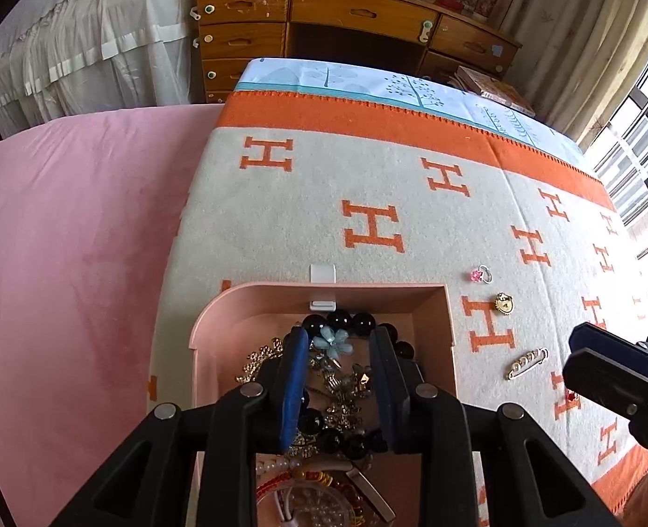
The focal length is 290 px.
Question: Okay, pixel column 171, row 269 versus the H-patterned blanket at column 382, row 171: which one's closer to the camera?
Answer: pixel column 171, row 269

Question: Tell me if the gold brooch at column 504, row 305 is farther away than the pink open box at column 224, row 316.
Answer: yes

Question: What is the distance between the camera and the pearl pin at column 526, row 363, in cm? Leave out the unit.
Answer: 17.4

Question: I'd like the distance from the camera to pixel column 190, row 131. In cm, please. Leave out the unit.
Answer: 42.5

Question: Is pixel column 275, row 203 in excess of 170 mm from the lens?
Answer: yes

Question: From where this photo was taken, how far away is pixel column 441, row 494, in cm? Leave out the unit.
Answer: 4.1

